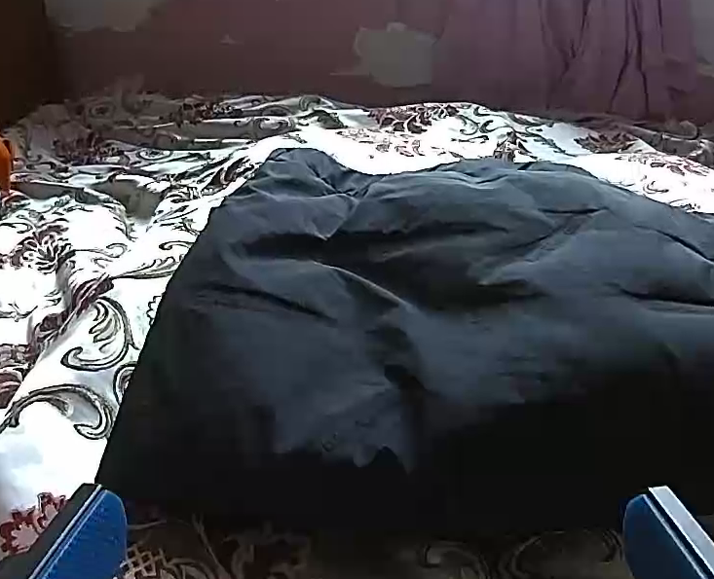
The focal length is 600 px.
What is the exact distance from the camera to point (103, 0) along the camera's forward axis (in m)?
1.544

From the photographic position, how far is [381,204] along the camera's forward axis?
1.247 ft

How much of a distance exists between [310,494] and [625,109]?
1.598 m

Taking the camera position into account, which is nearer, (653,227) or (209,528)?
(209,528)

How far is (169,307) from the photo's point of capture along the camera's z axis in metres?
0.303

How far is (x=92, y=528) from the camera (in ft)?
0.309

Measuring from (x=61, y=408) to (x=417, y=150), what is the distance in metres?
0.715

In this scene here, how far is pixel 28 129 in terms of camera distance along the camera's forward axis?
1.252m

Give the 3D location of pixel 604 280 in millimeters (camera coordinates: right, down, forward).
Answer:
(133, -6, 304)

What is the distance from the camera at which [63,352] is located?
0.340 meters

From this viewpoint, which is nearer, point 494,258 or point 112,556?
point 112,556

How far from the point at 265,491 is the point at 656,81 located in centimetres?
164.8

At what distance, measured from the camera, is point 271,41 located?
1.589 m

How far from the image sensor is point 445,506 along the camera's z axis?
0.249m

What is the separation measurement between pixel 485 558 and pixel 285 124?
1.084 metres

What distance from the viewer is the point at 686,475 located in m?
0.243

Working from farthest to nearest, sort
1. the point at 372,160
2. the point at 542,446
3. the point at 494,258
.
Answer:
1. the point at 372,160
2. the point at 494,258
3. the point at 542,446

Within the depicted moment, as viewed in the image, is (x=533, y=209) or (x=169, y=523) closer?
(x=169, y=523)

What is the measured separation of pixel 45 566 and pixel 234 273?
0.809 feet

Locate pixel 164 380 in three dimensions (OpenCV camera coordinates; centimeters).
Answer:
(-8.9, 4.1, 26.4)

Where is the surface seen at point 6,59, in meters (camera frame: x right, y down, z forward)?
(-0.903, -0.599, 1.272)

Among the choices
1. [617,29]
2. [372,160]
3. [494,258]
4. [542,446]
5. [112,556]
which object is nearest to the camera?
[112,556]

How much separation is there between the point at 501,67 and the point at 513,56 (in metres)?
0.047
